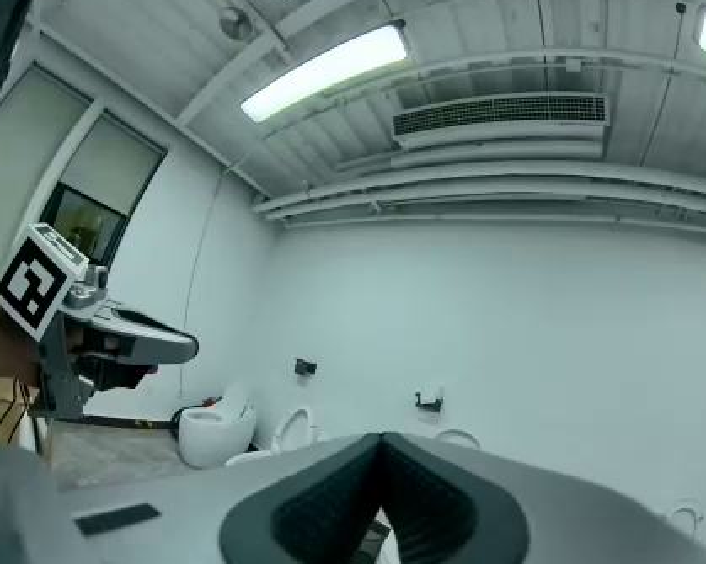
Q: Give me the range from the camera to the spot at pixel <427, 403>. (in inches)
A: 58.4
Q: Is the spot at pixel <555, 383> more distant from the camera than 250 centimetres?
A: no
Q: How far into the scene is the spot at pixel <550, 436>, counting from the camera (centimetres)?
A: 107.6
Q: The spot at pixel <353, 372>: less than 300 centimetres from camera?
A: yes
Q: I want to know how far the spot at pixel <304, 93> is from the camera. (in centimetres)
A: 140.9
